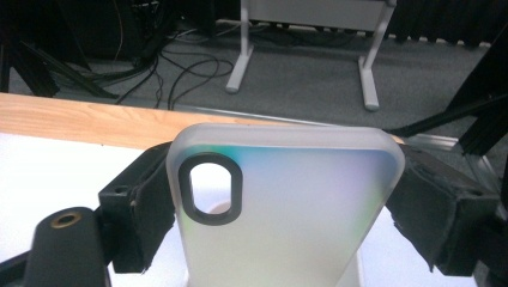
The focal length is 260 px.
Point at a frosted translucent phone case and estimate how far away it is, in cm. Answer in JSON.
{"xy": [316, 175], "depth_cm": 7.3}
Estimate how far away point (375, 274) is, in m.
0.240
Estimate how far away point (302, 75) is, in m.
1.592
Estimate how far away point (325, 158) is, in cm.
7.0
